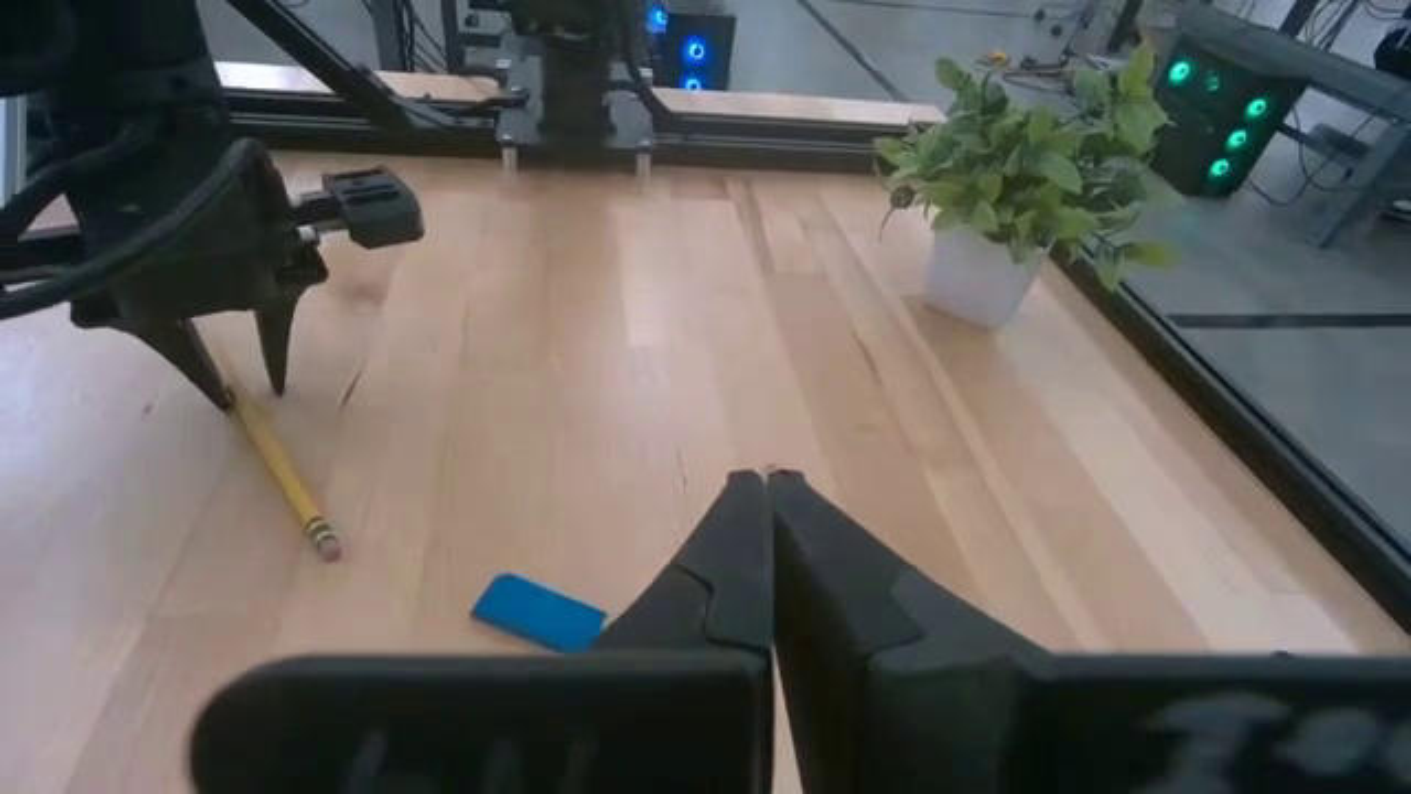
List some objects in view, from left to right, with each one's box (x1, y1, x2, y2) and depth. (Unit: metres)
- blue eraser: [472, 573, 606, 653], 0.278 m
- potted green plant: [875, 44, 1168, 326], 0.386 m

